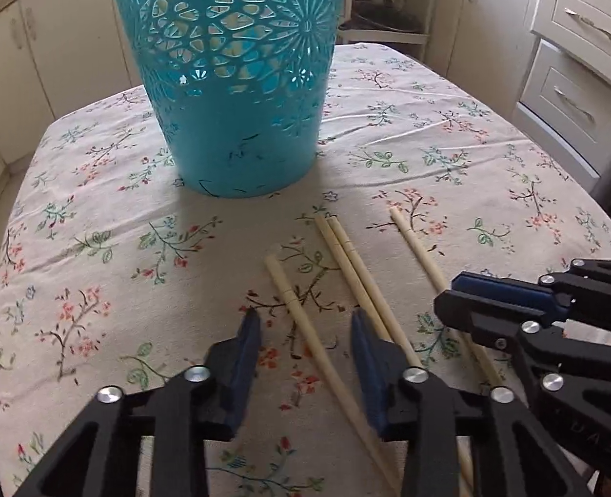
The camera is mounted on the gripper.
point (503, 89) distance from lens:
67 cm
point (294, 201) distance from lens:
18 cm
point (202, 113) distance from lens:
13 cm
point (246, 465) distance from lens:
9 cm
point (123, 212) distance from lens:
17 cm
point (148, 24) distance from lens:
9 cm
